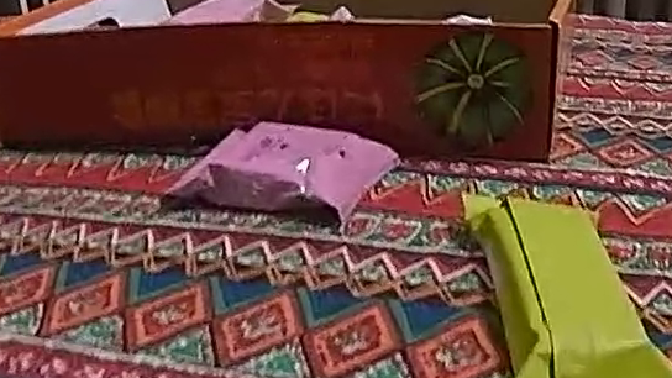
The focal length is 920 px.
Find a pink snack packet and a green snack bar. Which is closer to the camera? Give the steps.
Pink snack packet: at (284, 169), depth ~ 38.5 cm
Green snack bar: at (568, 324), depth ~ 26.4 cm
Depths: 26.4 < 38.5
Answer: green snack bar
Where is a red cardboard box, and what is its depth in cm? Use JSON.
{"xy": [272, 89], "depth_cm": 44.4}
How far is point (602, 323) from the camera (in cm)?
26.4
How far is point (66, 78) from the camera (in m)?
0.462
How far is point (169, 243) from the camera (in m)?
0.368
